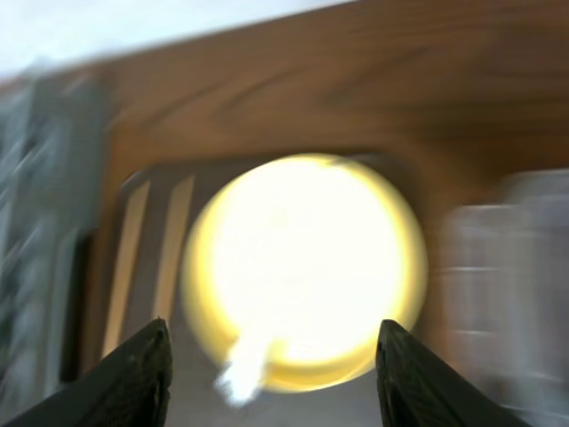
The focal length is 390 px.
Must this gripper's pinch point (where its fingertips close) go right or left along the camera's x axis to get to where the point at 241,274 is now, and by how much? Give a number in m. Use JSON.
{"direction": "left", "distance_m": 0.034}

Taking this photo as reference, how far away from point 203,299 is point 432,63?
286 millimetres

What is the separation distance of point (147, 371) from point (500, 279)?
0.274 meters

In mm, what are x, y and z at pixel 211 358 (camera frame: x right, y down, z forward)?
(-64, 126, 331)

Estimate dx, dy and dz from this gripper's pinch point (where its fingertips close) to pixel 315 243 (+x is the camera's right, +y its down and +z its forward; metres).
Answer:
(0.030, -0.009, 0.231)

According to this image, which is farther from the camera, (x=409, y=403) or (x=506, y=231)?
(x=506, y=231)

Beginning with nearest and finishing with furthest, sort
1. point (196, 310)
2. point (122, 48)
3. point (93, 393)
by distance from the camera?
point (93, 393) → point (196, 310) → point (122, 48)

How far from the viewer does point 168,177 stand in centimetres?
38.3

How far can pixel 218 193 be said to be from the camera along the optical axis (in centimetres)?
36.3

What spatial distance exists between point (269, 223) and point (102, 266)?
0.593 ft

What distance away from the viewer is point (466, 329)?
0.284 m

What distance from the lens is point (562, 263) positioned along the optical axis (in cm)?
27.7

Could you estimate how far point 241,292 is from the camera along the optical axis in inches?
13.16

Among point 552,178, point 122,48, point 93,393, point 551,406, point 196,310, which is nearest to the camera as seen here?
point 93,393

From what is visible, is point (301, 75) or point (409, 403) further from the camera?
point (301, 75)

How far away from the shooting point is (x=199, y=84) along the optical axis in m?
0.403

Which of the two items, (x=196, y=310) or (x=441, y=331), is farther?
(x=196, y=310)

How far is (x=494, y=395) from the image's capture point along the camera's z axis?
0.271 metres

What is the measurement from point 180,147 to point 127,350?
0.333 m

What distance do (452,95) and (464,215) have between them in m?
0.104

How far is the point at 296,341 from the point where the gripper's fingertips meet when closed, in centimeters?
23.0

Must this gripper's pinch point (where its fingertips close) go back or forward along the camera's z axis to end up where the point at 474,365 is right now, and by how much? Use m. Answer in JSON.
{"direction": "forward", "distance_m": 0.183}

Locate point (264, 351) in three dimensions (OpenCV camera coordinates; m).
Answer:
(-0.016, 0.113, 0.316)

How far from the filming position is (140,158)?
40.3 cm

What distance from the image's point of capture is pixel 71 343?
1.176ft

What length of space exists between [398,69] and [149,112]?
0.848ft

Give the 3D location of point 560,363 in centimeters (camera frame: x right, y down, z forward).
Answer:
(18.4, 10.1, 26.4)
